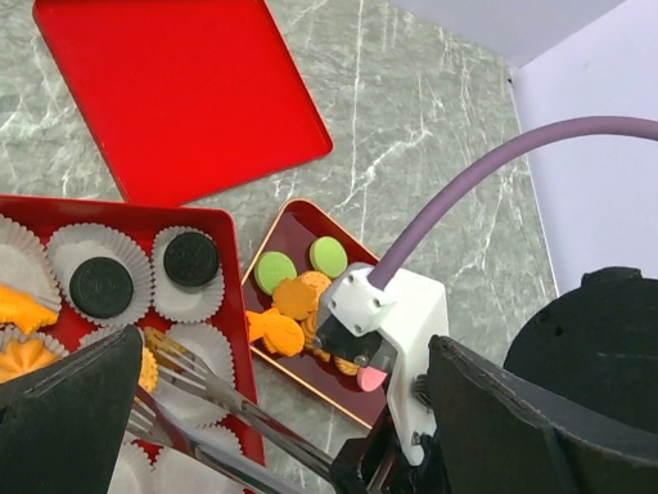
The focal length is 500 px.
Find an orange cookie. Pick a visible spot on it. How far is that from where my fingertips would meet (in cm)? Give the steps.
Where the fingertips would meet: pixel (282, 343), depth ~ 14.9 cm
Orange cookie: pixel (294, 299), depth ~ 46.5 cm
Forward = object depth - fingertip depth = 46.5 - 14.9 = 31.6 cm
Right of the fingertips ~ -0.1 cm
Down from the fingertips ~ -0.4 cm
Total distance = sqrt(forward**2 + right**2 + down**2) = sqrt(31.6**2 + (-0.1)**2 + (-0.4)**2) = 31.6 cm
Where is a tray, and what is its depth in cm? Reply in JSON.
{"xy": [43, 215], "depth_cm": 34.6}
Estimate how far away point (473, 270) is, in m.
0.673
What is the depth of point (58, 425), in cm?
10.0
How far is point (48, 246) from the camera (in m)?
0.363
